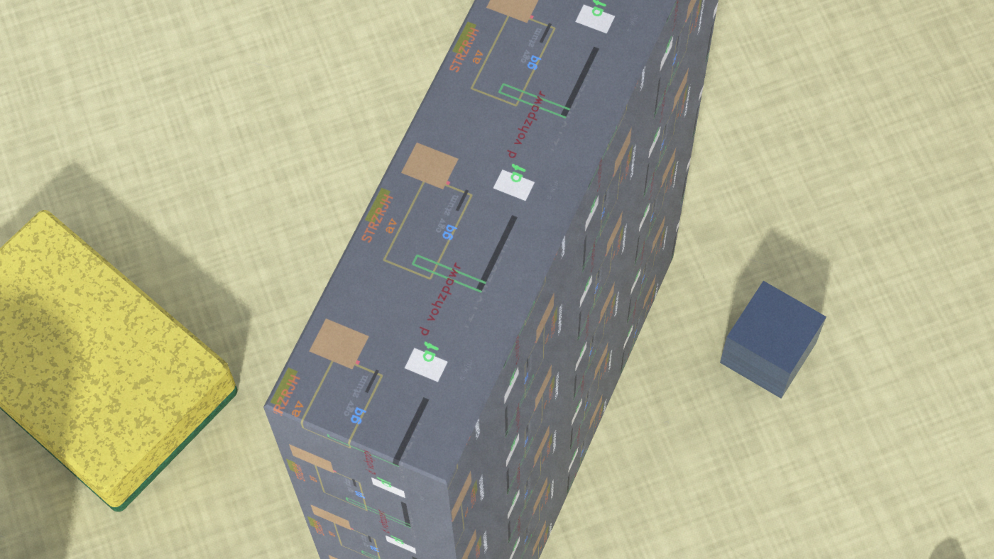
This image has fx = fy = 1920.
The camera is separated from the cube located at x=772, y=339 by 31 inches.
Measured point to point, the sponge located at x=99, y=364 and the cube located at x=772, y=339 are 11 inches apart.
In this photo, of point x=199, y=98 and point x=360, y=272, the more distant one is point x=199, y=98.
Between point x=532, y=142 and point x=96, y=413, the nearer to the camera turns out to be point x=532, y=142.
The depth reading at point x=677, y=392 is 32 inches.
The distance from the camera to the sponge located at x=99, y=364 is 31 inches.
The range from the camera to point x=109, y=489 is 30 inches.
